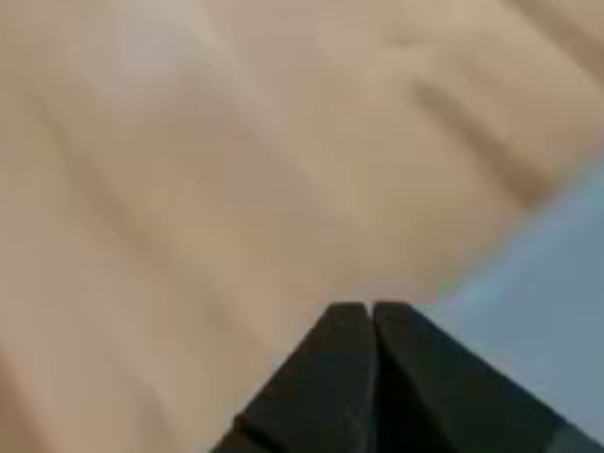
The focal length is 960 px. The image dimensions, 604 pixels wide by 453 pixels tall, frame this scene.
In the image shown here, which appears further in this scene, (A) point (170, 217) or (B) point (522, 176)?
(A) point (170, 217)

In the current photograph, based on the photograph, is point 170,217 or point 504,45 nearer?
point 504,45

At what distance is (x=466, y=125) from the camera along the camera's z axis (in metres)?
0.308

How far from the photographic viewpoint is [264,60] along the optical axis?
34.8 cm

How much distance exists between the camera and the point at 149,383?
0.337m

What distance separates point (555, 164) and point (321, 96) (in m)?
0.086

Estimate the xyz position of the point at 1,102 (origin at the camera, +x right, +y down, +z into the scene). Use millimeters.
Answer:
(-128, -53, 403)

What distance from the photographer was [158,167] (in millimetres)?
358

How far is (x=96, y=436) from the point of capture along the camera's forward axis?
0.342 meters

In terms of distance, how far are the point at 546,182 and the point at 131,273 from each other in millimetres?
152

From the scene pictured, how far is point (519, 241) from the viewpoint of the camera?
268mm

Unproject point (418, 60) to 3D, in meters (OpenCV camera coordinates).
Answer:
(0.039, -0.056, 0.321)

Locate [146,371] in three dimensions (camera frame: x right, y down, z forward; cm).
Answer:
(-5.4, 5.1, 33.9)

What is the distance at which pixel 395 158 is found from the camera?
31.6 centimetres

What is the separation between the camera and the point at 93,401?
0.346 m

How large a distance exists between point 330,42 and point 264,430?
0.906 feet

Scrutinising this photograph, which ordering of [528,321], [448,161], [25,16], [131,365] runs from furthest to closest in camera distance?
1. [25,16]
2. [131,365]
3. [448,161]
4. [528,321]

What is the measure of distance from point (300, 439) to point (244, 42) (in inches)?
11.63

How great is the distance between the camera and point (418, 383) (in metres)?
0.083

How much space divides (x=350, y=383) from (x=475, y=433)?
0.042 feet

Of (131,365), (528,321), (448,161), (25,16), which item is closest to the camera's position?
(528,321)

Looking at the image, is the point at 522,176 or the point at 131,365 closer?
the point at 522,176

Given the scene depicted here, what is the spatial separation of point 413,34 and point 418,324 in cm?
23.7
